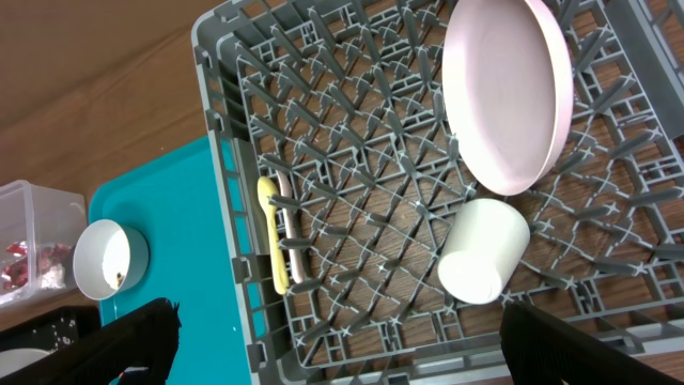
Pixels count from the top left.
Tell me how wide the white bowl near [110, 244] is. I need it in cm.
11.3 cm
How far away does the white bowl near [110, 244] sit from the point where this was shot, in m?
0.569 m
